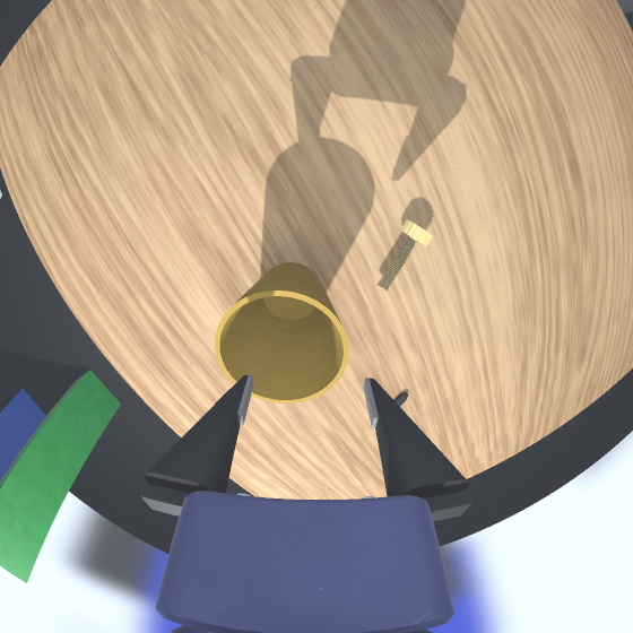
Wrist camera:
am i right that the plug near (401, 398) is further from camera than the spot at pixel (105, 178)
Yes.
In the actual world, the bolt near (398, 262) is how far from the spot at pixel (480, 438) in inches?
12 in.
What's the camera depth reading for the cup near (284, 337) in inches?
9 in.
From this vantage point, how far off is the bolt near (398, 262) in inches?
8 in.
